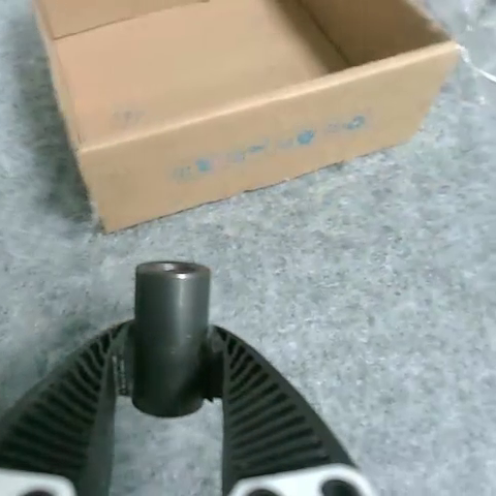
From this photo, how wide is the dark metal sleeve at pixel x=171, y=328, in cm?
1.9
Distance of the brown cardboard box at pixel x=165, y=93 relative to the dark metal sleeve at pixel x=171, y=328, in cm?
16.7
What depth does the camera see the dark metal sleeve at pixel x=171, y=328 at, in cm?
11.5
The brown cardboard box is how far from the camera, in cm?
24.7
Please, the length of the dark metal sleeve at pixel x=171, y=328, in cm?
3.8
